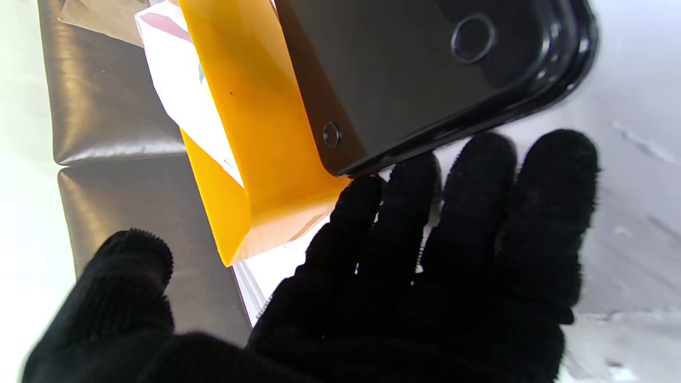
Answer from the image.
What is the depth value of point 375,149? Looks like 5.6 inches.
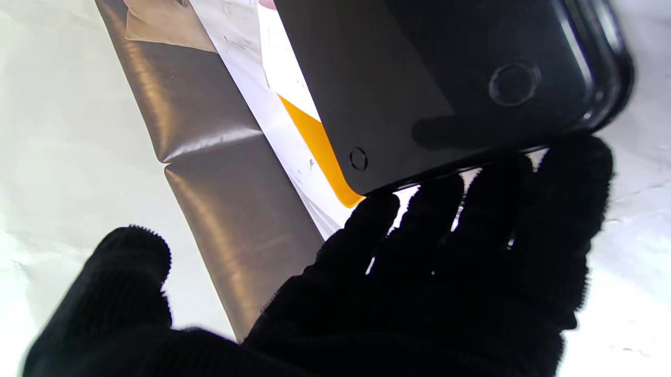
What is the depth value of point 522,353? Looks like 2.9 inches.
